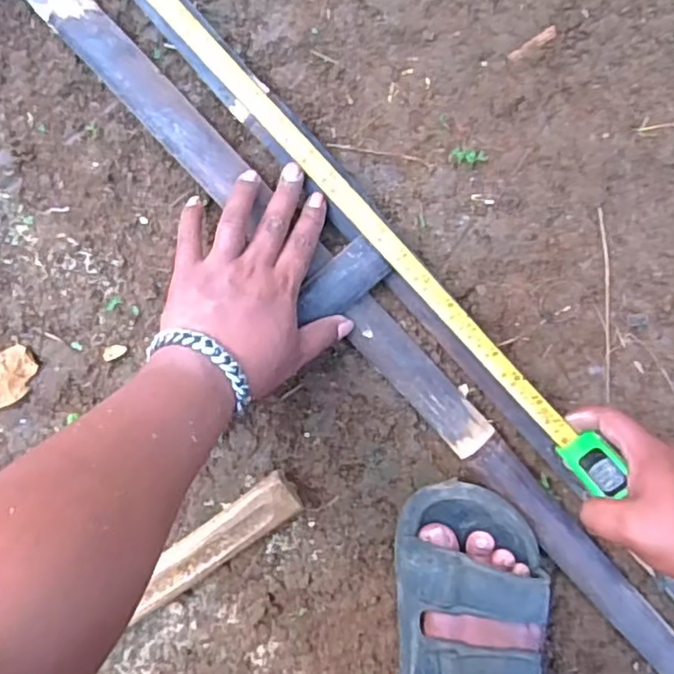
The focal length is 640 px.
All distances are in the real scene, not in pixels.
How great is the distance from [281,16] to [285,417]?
0.31 m

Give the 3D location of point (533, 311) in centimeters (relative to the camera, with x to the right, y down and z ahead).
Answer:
(15.9, -2.1, 52.4)

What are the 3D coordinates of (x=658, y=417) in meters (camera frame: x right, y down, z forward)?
(0.268, 0.067, 0.545)

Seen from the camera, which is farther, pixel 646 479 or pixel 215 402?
pixel 646 479

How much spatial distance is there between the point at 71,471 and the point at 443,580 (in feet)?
1.06

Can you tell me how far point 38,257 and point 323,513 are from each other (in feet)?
1.00

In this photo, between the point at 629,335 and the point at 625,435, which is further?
the point at 629,335

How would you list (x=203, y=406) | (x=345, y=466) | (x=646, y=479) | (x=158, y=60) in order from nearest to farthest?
(x=203, y=406)
(x=646, y=479)
(x=158, y=60)
(x=345, y=466)

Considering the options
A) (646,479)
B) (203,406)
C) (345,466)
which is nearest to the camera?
(203,406)

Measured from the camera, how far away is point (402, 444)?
0.53m

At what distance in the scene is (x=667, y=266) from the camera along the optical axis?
52.4 centimetres

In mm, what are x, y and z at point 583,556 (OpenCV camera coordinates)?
(203, 180, 542)

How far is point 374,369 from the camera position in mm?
507

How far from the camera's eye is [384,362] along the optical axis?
50.1cm

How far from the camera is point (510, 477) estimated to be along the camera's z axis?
52.5cm

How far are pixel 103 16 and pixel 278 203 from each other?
7.22 inches

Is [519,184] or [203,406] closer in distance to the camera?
[203,406]

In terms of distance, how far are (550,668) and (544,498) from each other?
0.16 metres

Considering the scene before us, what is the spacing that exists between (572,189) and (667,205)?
81 millimetres

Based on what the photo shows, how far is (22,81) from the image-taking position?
0.46 meters

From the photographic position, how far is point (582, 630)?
0.57 m

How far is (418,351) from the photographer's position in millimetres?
505

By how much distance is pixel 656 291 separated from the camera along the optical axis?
528 millimetres
